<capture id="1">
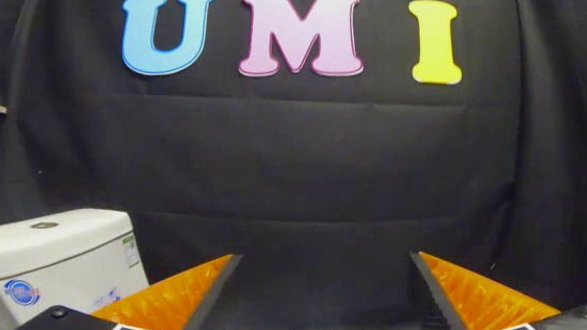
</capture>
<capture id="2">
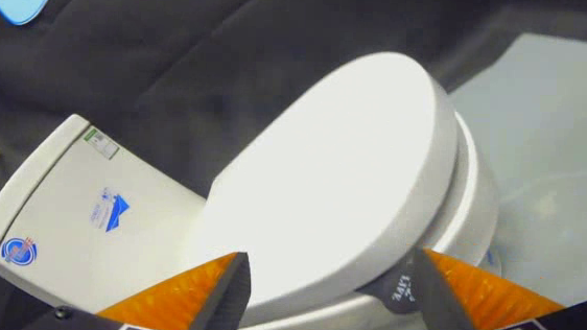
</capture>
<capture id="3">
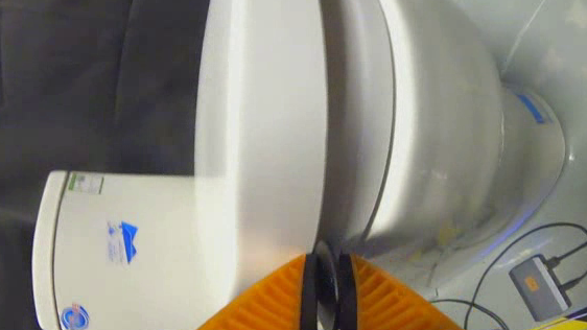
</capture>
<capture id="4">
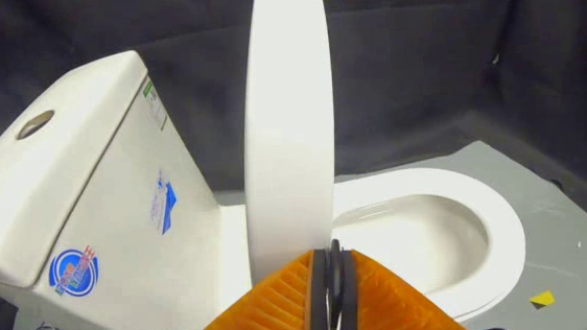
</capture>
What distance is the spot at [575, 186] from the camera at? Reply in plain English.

The picture puts the spot at [575, 186] at a depth of 33.3 inches.

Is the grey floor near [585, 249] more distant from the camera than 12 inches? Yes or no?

Yes

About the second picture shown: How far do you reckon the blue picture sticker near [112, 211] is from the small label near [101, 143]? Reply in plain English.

distance from the blue picture sticker near [112, 211] to the small label near [101, 143] is roughly 5.8 inches

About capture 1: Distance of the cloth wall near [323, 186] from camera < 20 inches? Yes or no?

No

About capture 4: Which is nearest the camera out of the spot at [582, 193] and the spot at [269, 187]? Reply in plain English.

In the comparison between the spot at [582, 193] and the spot at [269, 187], the closer to the camera is the spot at [269, 187].

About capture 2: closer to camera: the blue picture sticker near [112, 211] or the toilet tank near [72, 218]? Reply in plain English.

Measured from the camera, the closer of the blue picture sticker near [112, 211] and the toilet tank near [72, 218] is the toilet tank.

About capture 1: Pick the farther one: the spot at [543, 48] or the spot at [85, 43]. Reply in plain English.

From the camera's viewpoint, the farther of the spot at [543, 48] and the spot at [85, 43] is the spot at [85, 43].

